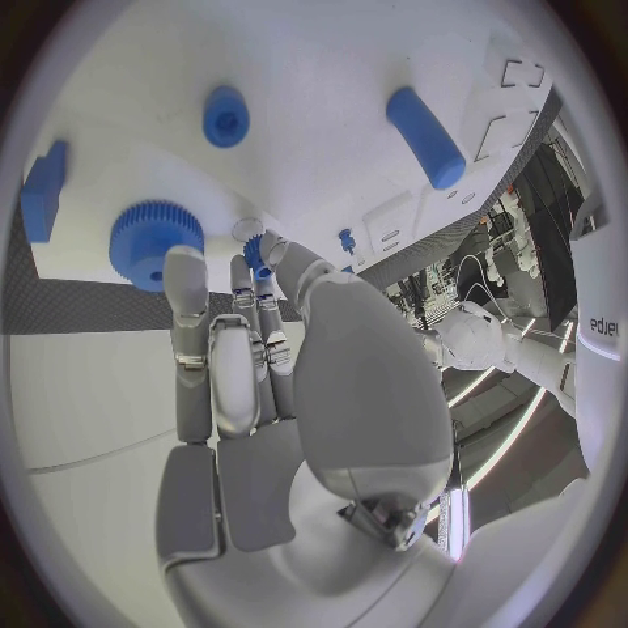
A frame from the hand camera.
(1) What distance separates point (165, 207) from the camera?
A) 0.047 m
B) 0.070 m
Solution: B)
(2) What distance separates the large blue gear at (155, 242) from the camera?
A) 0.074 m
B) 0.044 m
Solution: A)
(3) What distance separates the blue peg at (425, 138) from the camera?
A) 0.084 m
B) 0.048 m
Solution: B)
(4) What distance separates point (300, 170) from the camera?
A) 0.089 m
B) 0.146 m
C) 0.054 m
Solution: A)
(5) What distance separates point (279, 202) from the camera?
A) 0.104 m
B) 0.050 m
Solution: A)
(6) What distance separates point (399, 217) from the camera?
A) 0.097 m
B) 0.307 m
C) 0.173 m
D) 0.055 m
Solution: C)
